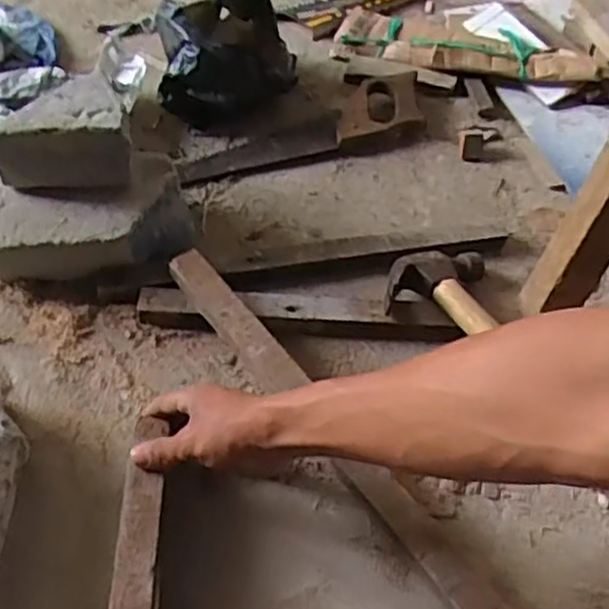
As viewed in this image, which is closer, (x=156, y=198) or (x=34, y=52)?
(x=156, y=198)

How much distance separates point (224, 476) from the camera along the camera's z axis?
2.000 ft

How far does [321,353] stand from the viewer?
69.0cm

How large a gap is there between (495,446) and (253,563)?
277mm

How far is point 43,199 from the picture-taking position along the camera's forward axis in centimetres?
70.1

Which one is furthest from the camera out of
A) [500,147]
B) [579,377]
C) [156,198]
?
[500,147]

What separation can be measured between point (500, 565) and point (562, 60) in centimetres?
64.6

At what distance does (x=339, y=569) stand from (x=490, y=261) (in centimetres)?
36.6

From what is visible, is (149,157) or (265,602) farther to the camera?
(149,157)

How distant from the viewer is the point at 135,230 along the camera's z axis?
70.1 cm

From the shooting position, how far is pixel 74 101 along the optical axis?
0.694 meters

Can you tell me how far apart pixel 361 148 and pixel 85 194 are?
335mm

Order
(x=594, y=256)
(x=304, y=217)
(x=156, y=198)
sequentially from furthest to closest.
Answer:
(x=304, y=217)
(x=156, y=198)
(x=594, y=256)

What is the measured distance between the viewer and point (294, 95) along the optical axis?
0.913 m

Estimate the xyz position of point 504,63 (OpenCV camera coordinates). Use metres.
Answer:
(0.255, -0.307, 0.930)

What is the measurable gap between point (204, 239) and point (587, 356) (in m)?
0.500

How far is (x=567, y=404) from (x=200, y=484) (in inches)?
13.79

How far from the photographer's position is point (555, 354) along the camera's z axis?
35.0 cm

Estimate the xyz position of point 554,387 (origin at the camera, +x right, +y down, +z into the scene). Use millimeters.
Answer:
(119, 39, 348)

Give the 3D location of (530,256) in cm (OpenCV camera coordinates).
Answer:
(24.3, -5.1, 78.7)

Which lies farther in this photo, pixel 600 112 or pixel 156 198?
pixel 600 112

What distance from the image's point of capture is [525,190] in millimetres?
859

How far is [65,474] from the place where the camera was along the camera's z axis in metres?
0.609
